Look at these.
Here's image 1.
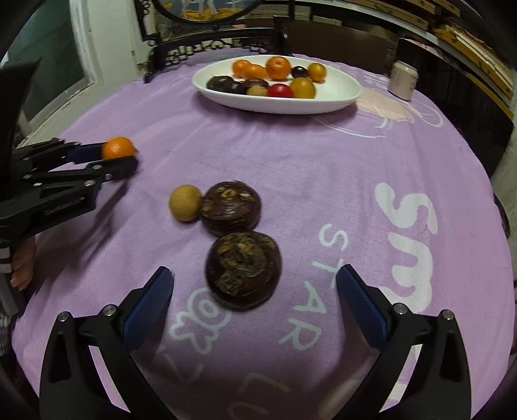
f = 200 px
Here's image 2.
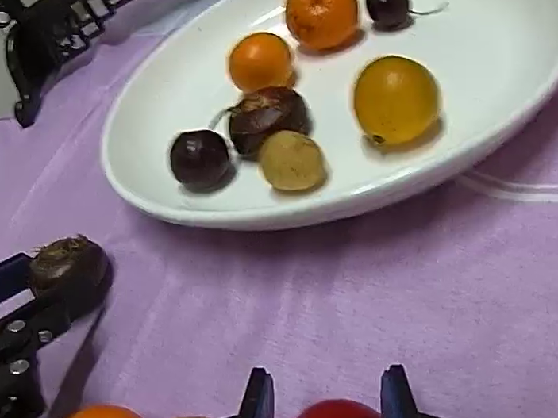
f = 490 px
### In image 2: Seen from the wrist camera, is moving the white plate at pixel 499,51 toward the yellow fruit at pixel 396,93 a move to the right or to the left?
Left.

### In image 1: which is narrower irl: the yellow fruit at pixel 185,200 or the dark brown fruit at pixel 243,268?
The yellow fruit.

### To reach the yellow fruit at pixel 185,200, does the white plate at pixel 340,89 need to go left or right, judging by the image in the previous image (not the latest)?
Left.

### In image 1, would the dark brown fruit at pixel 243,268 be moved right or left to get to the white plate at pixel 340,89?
Right.

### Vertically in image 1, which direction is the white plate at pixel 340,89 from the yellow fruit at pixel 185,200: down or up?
Up.

